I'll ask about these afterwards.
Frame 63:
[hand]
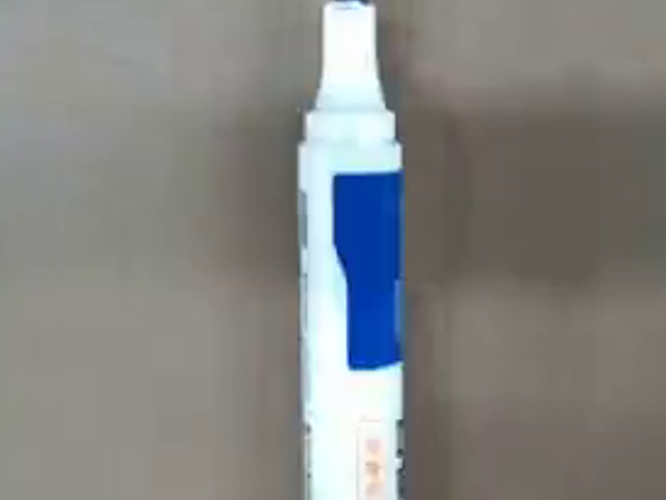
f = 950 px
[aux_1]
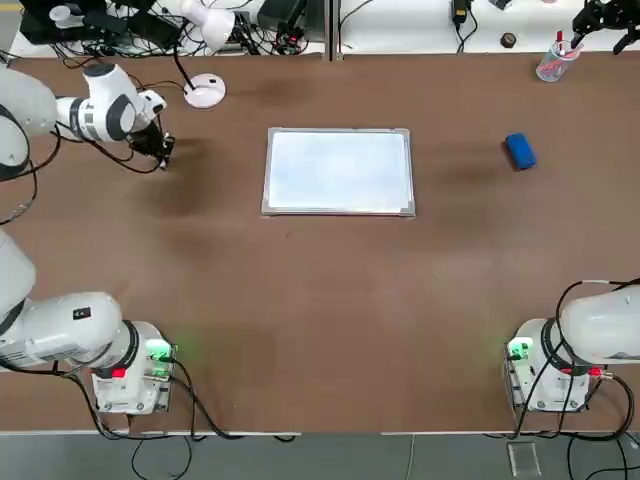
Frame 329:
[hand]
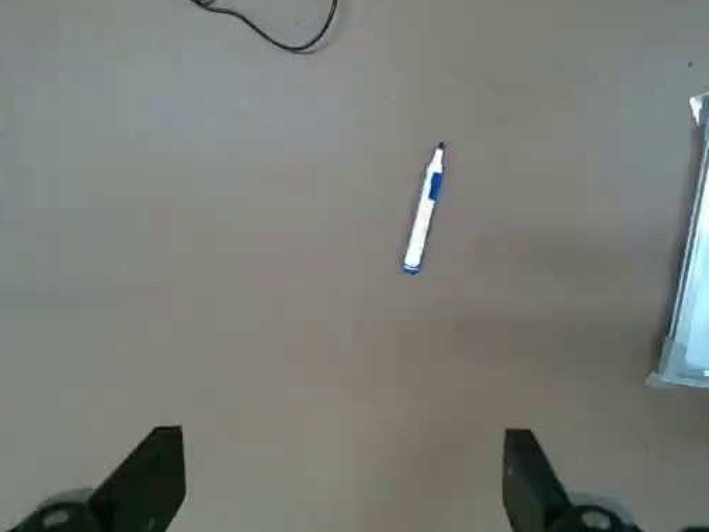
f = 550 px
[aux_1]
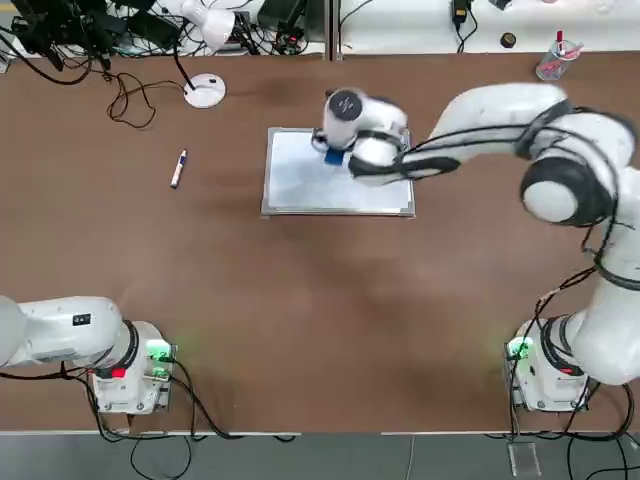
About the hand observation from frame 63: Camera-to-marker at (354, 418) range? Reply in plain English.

The marker at (354, 418) has a depth from the camera of 13.6 centimetres.

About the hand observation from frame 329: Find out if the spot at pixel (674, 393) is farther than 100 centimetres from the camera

No

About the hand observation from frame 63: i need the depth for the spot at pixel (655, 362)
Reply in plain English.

The spot at pixel (655, 362) has a depth from the camera of 15.7 centimetres.

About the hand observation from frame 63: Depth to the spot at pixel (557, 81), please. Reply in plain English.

Along the camera's viewing axis, the spot at pixel (557, 81) is 15.3 centimetres out.

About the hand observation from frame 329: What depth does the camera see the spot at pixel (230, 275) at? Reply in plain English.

Looking through the camera, the spot at pixel (230, 275) is about 59.9 centimetres away.

